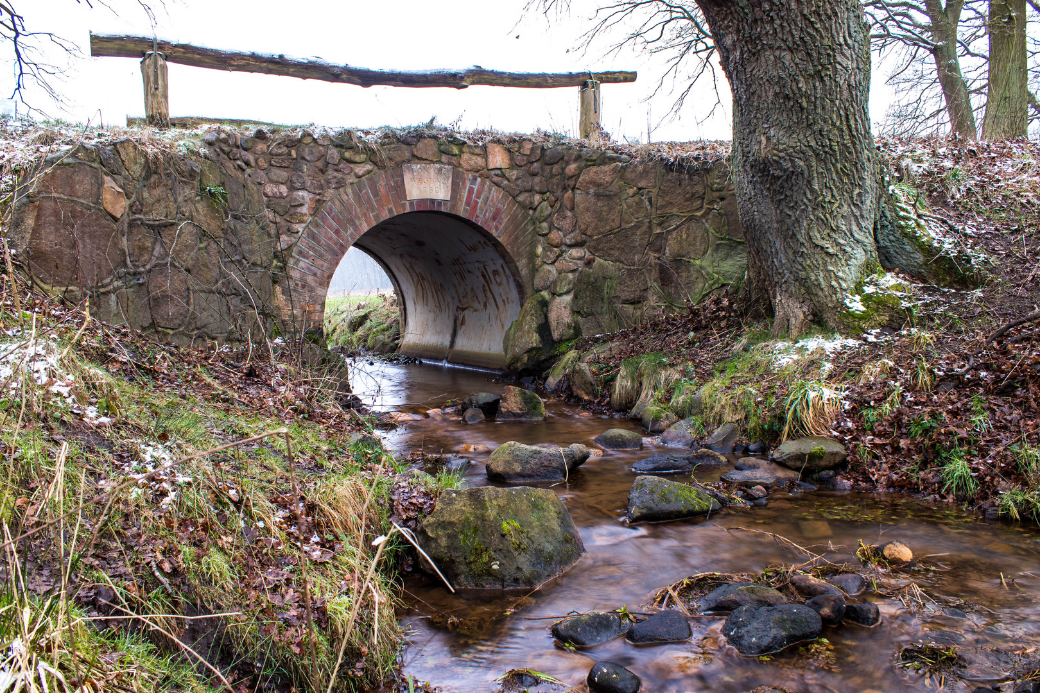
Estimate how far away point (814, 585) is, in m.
2.733
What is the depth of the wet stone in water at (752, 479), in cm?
426.6
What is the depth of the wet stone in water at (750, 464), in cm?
450.4
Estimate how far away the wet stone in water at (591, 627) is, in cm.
254.7
